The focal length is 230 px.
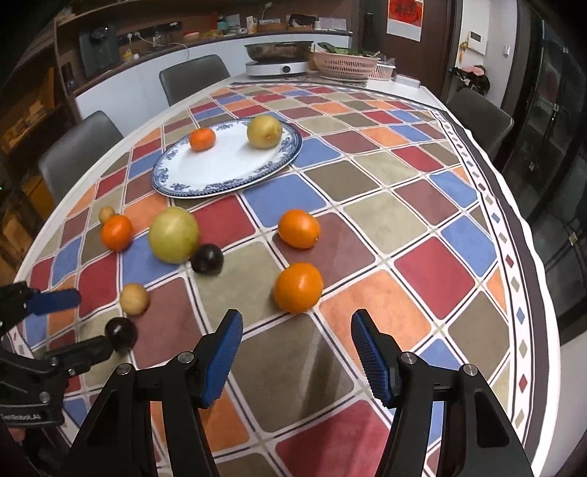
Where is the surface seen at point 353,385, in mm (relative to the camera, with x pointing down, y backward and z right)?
(87, -127, 37)

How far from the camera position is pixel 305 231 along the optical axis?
0.569ft

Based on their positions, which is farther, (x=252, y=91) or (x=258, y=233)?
(x=252, y=91)

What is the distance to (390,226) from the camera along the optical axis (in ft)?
0.68

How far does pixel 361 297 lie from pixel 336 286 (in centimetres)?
2.0

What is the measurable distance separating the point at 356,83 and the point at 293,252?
73.5cm

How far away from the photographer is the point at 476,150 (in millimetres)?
340

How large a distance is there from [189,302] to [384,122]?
0.44 meters

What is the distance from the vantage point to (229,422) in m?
0.11

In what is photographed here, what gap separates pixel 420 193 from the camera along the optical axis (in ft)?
0.78

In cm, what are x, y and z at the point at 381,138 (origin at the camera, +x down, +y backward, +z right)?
(-18.8, -31.9, 13.9)

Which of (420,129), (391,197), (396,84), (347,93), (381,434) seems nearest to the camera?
(381,434)

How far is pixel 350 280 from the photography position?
173 millimetres

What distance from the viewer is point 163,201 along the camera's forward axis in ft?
0.78

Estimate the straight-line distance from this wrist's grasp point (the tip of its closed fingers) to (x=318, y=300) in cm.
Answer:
2.4

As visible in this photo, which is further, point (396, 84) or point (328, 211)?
point (396, 84)

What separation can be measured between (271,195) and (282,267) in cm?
9.0

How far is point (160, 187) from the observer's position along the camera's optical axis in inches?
9.14

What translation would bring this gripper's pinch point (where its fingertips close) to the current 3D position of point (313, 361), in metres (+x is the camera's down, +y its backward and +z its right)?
(0.036, -0.009, 0.010)

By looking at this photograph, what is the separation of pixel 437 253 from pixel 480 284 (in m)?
0.06

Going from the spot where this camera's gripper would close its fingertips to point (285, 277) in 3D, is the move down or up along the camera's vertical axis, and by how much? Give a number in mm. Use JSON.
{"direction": "up", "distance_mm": 20}

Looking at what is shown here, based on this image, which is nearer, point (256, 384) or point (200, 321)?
point (256, 384)

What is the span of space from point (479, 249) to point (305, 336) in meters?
0.21

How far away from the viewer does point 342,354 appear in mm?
140

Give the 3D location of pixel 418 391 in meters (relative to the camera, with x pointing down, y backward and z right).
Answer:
(0.045, -0.056, 0.039)

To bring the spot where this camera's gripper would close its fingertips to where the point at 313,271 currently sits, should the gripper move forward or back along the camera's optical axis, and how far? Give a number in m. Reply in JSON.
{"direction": "forward", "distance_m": 0.021}

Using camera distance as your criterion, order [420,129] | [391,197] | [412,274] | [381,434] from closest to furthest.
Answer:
1. [381,434]
2. [412,274]
3. [391,197]
4. [420,129]
